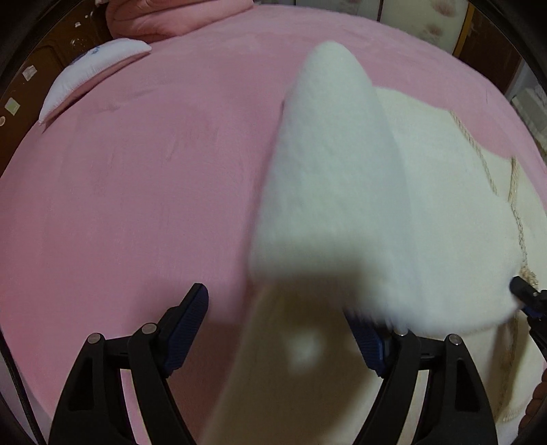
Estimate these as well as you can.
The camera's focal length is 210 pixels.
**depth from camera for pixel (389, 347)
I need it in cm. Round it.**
about 6 centimetres

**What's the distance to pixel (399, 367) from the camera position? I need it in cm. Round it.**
about 4 centimetres

